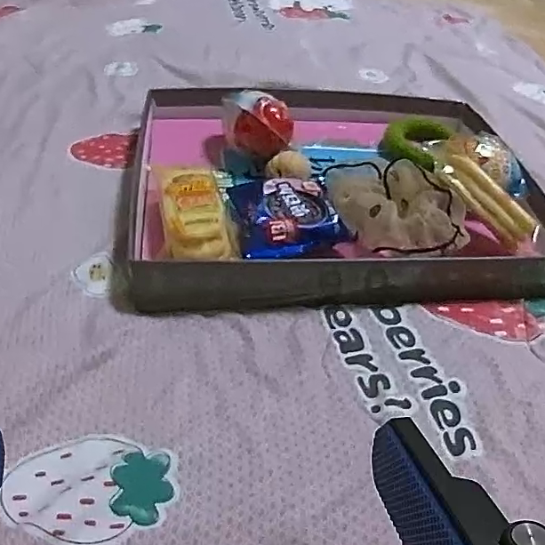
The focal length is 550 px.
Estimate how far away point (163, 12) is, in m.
0.716
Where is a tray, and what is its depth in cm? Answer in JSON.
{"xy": [180, 117], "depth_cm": 48.1}
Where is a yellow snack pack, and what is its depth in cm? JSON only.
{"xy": [189, 198], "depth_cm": 34.7}
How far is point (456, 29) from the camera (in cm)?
73.3
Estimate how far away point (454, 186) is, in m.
0.331
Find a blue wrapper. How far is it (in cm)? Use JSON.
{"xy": [288, 218], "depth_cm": 34.0}
